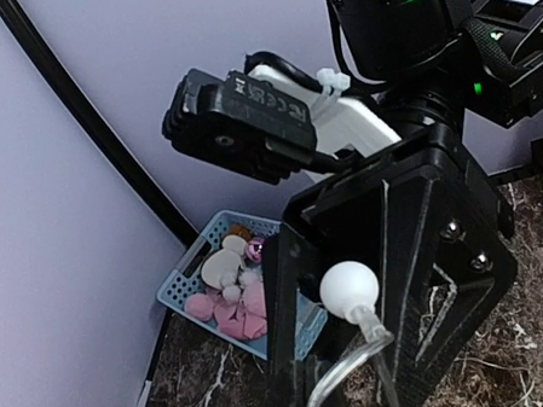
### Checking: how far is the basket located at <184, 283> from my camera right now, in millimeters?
The camera is 701 millimeters from the basket located at <184, 283>.

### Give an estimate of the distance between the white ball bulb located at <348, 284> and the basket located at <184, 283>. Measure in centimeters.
That's roughly 66 centimeters.

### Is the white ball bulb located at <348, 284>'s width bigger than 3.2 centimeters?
No.

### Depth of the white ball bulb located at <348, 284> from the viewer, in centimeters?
Estimated at 10 centimeters.

